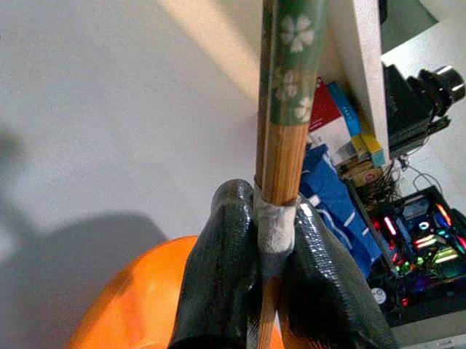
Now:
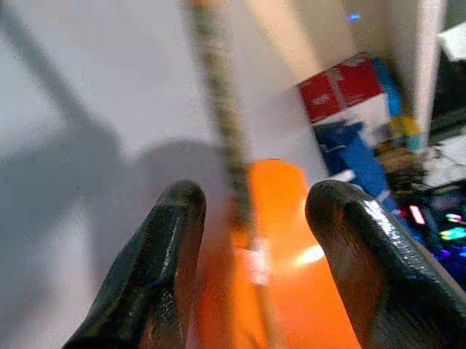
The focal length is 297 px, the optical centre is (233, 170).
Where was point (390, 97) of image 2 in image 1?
[349, 118]
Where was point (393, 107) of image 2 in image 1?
[353, 127]
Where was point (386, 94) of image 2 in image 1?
[344, 117]
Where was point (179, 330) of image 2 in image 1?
on the gripper
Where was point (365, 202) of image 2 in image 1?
on the gripper
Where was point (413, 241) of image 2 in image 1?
on the gripper
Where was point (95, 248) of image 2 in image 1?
out of view
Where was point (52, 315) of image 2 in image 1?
out of view
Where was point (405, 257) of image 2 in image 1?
on the gripper
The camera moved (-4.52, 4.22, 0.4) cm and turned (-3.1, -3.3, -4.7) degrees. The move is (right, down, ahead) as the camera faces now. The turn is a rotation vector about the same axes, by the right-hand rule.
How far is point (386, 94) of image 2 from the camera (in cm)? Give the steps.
Match in image 1: (344, 117)
Lens distortion: small
Corrected for the turn = (344, 117) rotated by (3.1, 3.3, 4.7) degrees = (370, 109)
Shift in x = 370 - 386 = -16 px
Pixels from centre = 370 - 233 = 137 px
Depth = (focal length × move right - pixels from centre × move ahead) / shift = (297 × (-4.52) - 137 × 0.4) / (-16) = (-1342.44 - 54.8) / (-16) = -1397.24 / (-16) = 87.3 cm
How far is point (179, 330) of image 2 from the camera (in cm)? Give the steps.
Match in image 1: it moves with the camera, so can't triangulate
Depth ≈ 6.8 cm
